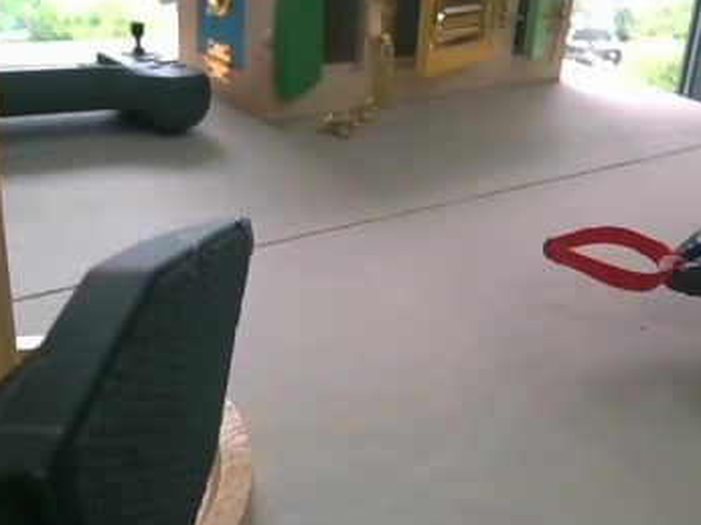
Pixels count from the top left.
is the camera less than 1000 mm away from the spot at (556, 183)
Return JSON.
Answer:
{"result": true}
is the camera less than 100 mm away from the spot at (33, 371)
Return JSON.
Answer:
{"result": true}
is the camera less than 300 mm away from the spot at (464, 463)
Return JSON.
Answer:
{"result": true}
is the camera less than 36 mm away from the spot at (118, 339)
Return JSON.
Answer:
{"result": false}
